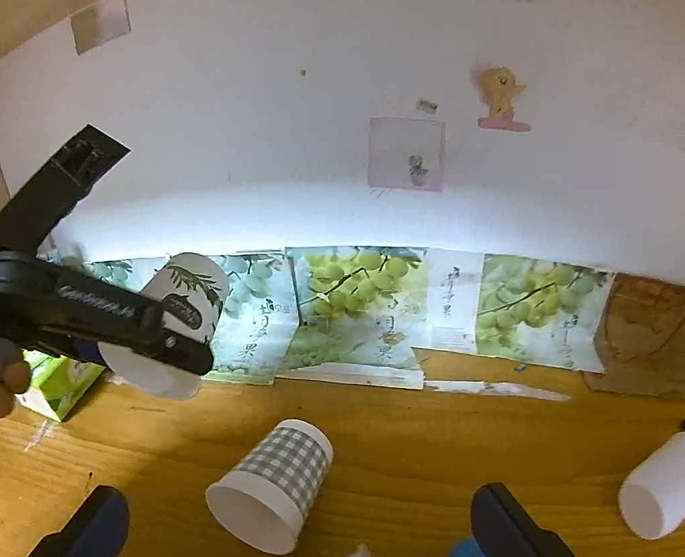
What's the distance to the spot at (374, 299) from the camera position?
approximately 46.6 centimetres
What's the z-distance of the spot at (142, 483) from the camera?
approximately 29.2 centimetres
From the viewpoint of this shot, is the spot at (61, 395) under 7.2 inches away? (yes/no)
no
